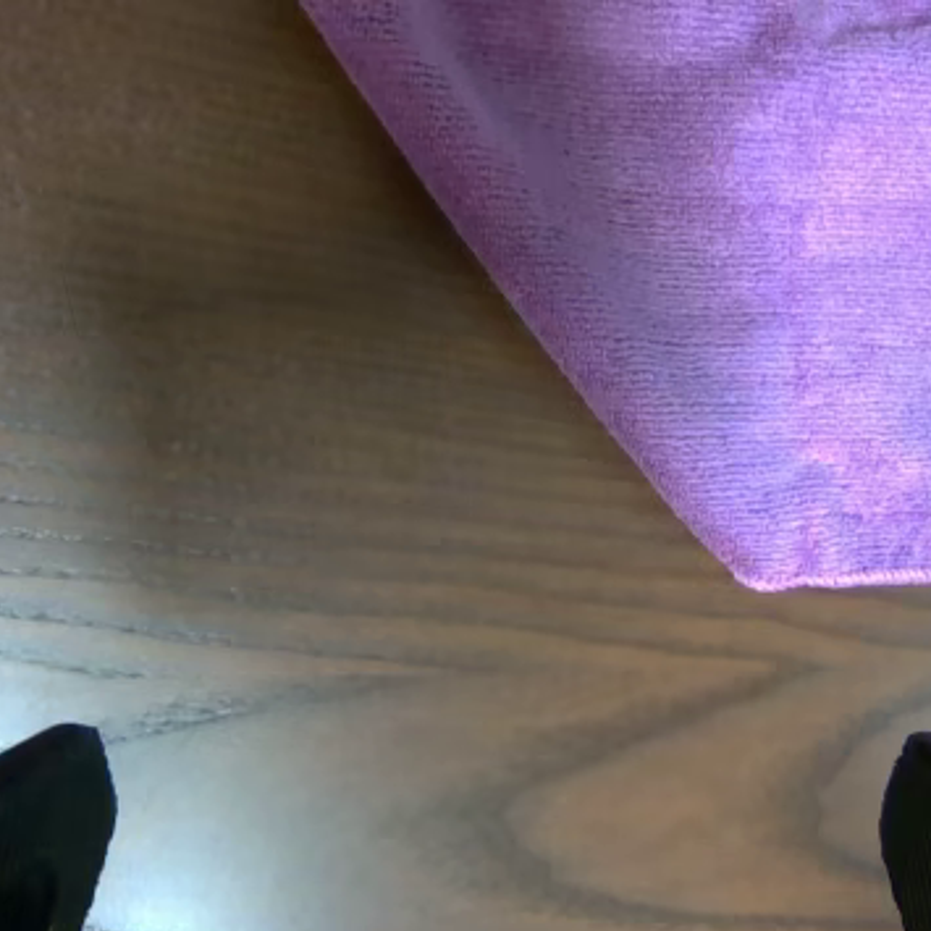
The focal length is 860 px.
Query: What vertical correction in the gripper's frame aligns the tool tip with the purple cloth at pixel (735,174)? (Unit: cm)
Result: For the arm to point straight at the purple cloth at pixel (735,174), its up/down shift in the end effector's frame is 4.7 cm up.
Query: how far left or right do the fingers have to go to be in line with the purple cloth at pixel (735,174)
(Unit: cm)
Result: The horizontal offset in the image from the tool tip to the purple cloth at pixel (735,174) is 5.9 cm right.
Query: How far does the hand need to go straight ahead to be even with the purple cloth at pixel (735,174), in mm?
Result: Along where the gripper points, the separation between its tips and the purple cloth at pixel (735,174) is 144 mm.
